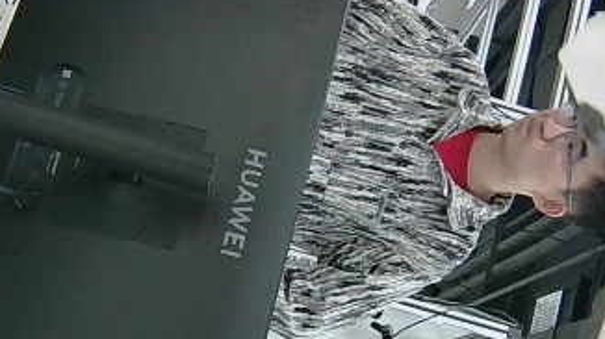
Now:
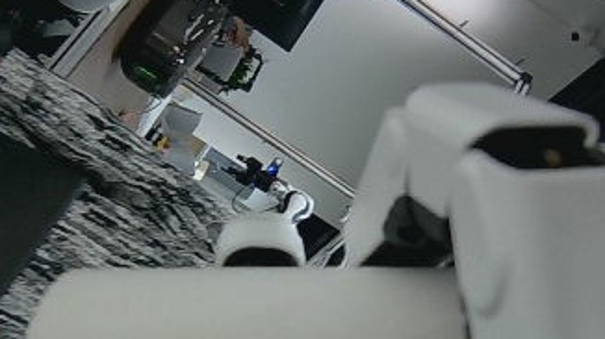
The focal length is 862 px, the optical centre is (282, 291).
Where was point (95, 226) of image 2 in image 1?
hidden
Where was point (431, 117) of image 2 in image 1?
moved
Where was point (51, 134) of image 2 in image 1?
out of view
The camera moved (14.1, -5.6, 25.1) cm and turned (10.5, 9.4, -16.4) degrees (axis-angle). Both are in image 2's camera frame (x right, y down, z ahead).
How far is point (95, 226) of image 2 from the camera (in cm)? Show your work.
In image 1: hidden, so can't triangulate
Estimated depth ≈ 127.7 cm
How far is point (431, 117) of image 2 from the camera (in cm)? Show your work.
In image 1: it moved, so can't triangulate
Estimated depth ≈ 11.6 cm
